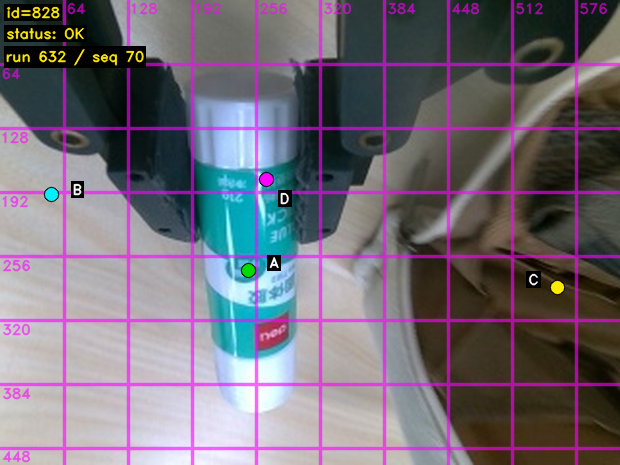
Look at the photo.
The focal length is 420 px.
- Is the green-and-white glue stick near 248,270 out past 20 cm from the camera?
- No
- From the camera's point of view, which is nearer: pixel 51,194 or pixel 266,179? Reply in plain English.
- The nearer to the camera, of pixel 51,194 and pixel 266,179, is pixel 266,179.
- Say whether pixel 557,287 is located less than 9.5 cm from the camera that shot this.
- No
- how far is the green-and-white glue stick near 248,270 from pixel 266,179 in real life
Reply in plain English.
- Going straight from pixel 266,179 to the green-and-white glue stick near 248,270 covers 2.5 cm.
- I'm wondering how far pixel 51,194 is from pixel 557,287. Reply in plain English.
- Measured point to point, pixel 557,287 and pixel 51,194 are 21.7 cm apart.
